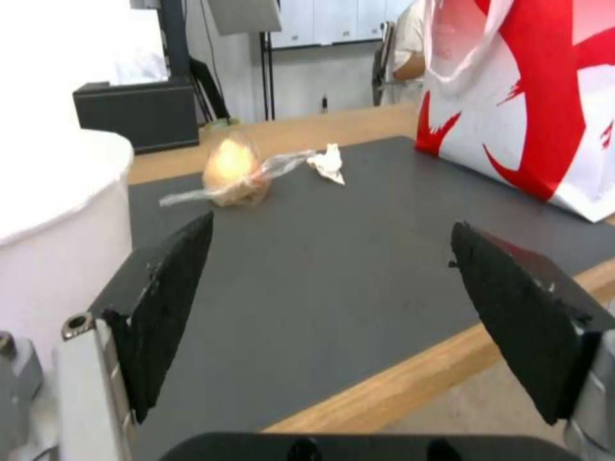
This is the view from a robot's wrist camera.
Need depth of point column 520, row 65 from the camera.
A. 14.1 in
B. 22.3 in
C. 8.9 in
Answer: A
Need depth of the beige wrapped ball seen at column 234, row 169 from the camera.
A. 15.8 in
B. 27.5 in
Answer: A
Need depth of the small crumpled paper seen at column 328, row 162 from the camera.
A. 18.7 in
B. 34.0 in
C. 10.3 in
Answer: A
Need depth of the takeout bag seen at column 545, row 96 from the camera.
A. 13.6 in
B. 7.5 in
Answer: A
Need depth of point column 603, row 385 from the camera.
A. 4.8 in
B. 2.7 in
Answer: B
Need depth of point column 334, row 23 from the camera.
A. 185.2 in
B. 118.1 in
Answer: B
